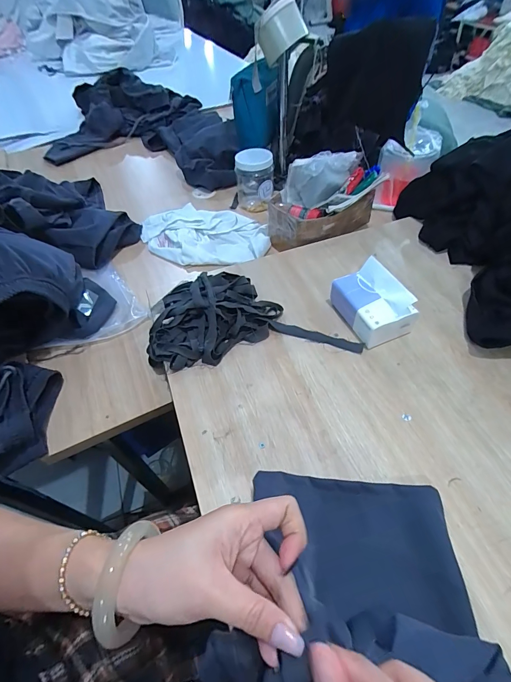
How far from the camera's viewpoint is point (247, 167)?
830 millimetres

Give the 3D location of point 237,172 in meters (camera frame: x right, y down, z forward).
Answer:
(-0.046, -0.418, 0.835)

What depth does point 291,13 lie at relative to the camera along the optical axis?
707mm

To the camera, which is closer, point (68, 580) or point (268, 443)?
point (68, 580)

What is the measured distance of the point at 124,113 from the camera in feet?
4.01

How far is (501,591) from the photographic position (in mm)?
347

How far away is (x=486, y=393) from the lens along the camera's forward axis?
0.49 metres

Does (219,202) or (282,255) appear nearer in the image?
(282,255)

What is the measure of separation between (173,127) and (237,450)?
1130 millimetres

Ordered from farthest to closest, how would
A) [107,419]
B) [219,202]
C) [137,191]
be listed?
1. [137,191]
2. [219,202]
3. [107,419]

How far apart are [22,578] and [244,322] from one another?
1.331 ft

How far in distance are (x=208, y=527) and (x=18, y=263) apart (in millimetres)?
491

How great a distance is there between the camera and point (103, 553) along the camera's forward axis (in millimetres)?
220

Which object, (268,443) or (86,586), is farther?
(268,443)

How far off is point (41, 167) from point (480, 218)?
1283mm

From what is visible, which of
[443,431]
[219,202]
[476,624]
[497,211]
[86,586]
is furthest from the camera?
[219,202]

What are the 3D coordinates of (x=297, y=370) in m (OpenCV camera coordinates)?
(0.064, 0.046, 0.517)

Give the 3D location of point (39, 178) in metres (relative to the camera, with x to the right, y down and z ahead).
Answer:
(-0.505, -0.380, 0.788)

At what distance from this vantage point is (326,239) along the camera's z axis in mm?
728

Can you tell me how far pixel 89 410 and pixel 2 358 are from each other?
0.556 feet

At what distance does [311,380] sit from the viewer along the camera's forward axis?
0.51m

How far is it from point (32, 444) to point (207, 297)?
13.15 inches

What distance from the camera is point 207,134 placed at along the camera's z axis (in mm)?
960
